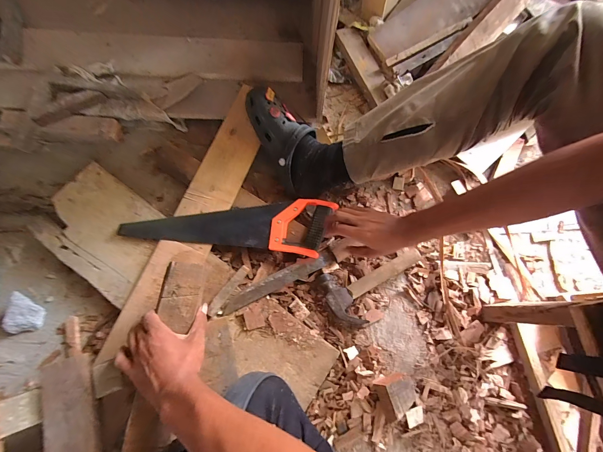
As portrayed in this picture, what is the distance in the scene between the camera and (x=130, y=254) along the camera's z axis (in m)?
0.569

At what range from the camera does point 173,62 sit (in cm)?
69.2

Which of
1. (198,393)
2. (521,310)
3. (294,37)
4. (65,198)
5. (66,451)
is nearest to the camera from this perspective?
(198,393)

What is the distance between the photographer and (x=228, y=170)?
2.036 ft

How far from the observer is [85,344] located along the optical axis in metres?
0.547

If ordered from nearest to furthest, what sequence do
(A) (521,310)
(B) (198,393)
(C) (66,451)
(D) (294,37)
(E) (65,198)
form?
(B) (198,393) < (C) (66,451) < (A) (521,310) < (E) (65,198) < (D) (294,37)

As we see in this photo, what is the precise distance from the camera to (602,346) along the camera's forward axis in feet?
1.214

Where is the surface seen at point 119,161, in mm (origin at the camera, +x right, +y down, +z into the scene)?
(-416, -148, 645)

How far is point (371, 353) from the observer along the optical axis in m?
0.559

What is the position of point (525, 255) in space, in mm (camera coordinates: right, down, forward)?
(504, 66, 637)

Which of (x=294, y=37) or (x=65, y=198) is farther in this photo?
(x=294, y=37)

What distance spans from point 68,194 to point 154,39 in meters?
0.408

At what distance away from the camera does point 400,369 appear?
1.834ft

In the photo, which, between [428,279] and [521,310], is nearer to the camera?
[521,310]

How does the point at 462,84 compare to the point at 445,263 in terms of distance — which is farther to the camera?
the point at 445,263

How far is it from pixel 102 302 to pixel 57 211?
0.212 m

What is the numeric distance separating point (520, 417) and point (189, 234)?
0.723 m

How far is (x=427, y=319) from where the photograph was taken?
0.583 m

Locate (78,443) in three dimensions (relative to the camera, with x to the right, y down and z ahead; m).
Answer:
(-0.303, 0.296, 0.384)

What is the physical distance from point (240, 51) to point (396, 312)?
707 millimetres

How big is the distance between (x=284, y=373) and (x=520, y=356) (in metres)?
0.478

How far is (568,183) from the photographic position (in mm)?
334

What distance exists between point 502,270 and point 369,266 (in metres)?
0.295
